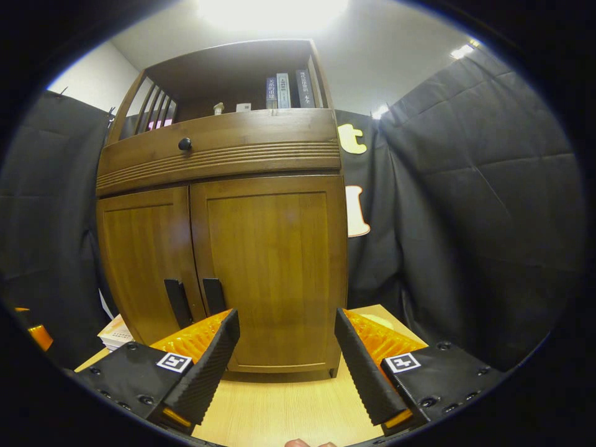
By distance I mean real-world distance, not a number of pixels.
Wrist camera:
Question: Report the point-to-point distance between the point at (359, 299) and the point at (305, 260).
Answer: 99.4 cm

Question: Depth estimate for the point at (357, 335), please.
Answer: 9.9 cm

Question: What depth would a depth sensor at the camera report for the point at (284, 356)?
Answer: 35.9 cm

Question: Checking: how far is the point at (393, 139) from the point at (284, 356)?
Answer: 124.1 cm

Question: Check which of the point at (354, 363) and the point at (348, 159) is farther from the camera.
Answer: the point at (348, 159)

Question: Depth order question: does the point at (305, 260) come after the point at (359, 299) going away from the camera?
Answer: no

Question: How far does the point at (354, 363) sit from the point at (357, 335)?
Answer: 2.1 cm

